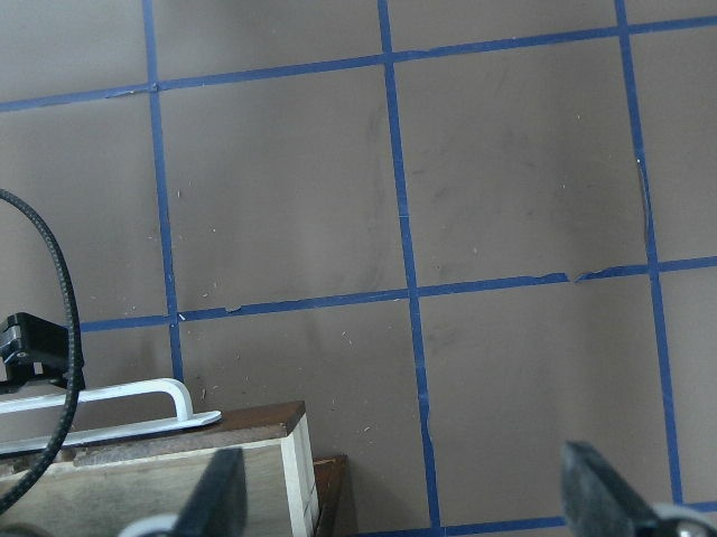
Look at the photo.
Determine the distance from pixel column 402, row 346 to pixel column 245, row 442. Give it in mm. 196
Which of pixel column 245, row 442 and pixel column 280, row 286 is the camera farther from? pixel column 280, row 286
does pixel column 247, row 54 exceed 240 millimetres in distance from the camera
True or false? true
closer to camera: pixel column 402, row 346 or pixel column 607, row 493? pixel column 607, row 493
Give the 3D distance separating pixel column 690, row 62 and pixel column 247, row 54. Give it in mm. 446
